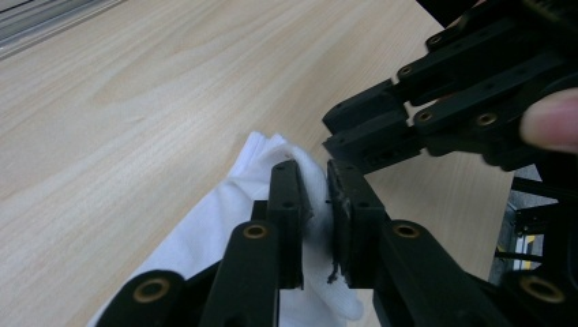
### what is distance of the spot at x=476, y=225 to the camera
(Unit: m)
0.224 metres.

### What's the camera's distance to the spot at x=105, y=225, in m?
It's 0.132 metres away.

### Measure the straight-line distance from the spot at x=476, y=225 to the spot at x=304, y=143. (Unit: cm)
I'd say 15.1 centimetres.

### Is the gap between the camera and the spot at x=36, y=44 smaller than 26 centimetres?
yes

